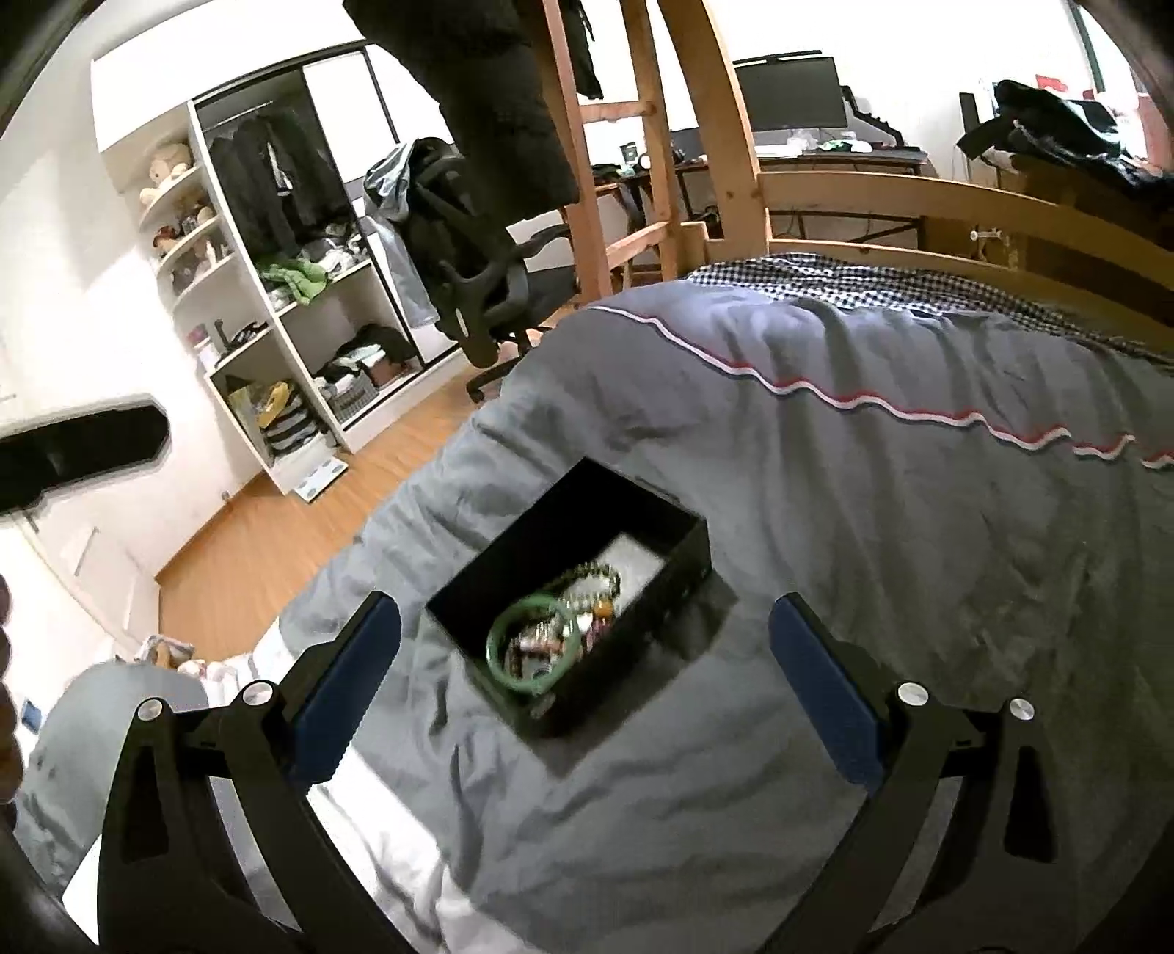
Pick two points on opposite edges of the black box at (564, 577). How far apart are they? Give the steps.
Physical size ≈ 13.0 cm
Endpoints: (512, 523), (638, 654)
Size in the image = sqrt((638 - 512)^2 + (654 - 523)^2) = 182 px
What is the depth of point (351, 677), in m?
0.08
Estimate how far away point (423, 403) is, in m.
2.08
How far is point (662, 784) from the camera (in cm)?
22.3
